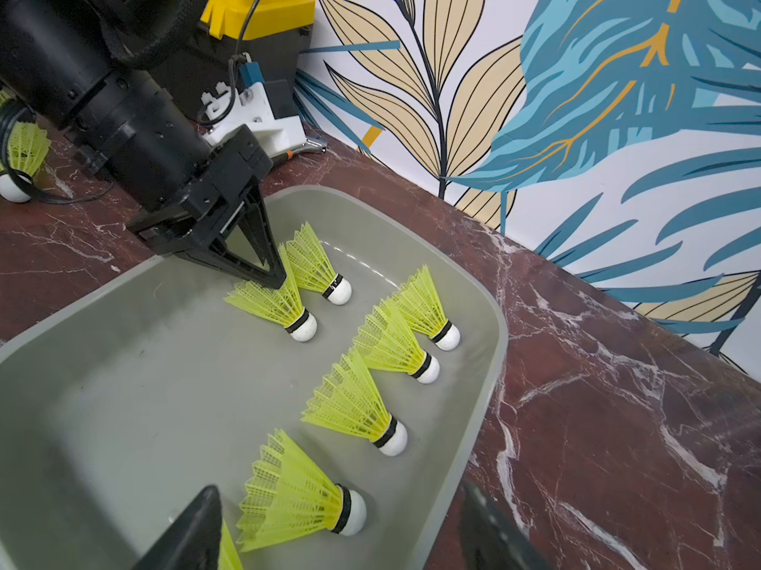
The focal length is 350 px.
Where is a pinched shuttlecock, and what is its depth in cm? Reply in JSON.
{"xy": [315, 273], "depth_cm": 33.4}
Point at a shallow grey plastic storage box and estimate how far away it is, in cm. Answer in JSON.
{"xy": [126, 406], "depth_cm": 25.4}
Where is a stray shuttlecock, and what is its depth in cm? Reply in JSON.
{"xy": [277, 305], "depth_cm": 30.2}
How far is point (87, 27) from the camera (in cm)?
16.8
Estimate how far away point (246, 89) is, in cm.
25.6
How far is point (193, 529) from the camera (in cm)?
7.7
